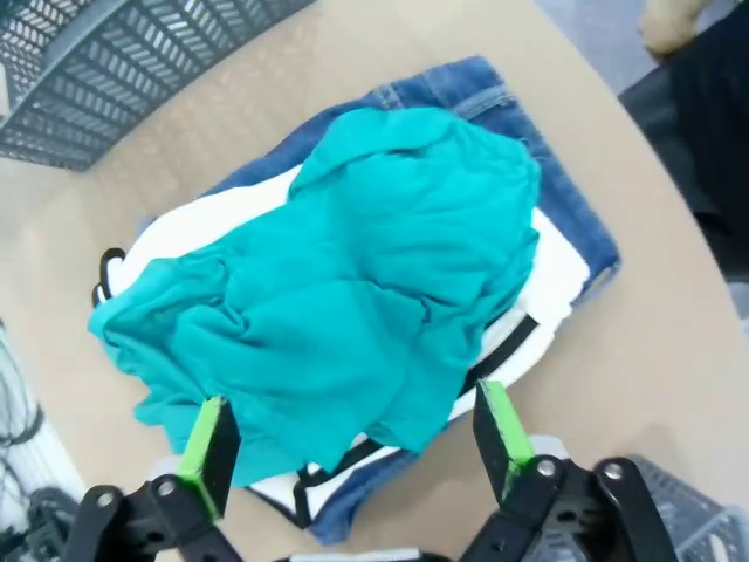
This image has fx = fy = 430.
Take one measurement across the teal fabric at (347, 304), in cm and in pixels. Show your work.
Real size ≈ 15.9 cm
Edge pixels: (275, 210), (442, 427)
Size in the image = √((442 − 275)² + (427 − 210)²) = 274 px
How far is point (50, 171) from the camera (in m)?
0.32
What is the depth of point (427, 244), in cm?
21.0
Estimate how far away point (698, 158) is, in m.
0.34
